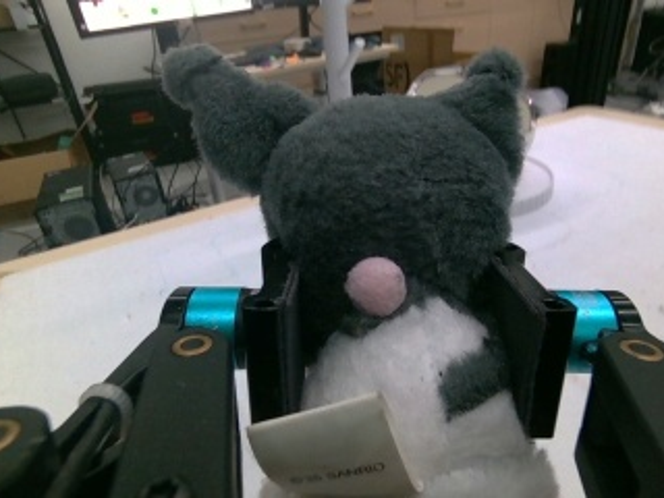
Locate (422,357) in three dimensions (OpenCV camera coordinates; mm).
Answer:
(16, 19, 80)

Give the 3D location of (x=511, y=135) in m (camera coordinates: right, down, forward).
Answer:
(0.040, -0.025, 0.098)

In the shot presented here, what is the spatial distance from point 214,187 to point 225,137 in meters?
1.88

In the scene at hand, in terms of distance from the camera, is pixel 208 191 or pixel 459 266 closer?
pixel 459 266

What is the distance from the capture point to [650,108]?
113.24 inches

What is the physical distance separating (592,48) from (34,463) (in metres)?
1.66

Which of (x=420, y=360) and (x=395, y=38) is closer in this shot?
(x=420, y=360)

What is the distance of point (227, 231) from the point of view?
0.45 metres

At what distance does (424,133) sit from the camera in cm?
8.8

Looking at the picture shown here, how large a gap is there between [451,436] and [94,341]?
0.984ft

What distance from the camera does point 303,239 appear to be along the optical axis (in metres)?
0.09

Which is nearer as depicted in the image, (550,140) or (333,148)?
(333,148)

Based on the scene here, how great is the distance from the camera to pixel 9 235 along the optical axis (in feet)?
6.62

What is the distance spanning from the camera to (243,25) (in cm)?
219.1

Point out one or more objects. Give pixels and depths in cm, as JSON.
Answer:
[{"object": "grey plush toy", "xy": [386, 237], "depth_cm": 8.5}]

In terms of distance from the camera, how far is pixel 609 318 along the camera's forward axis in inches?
3.12

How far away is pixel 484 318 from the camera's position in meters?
0.09

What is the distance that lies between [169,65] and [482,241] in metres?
0.08
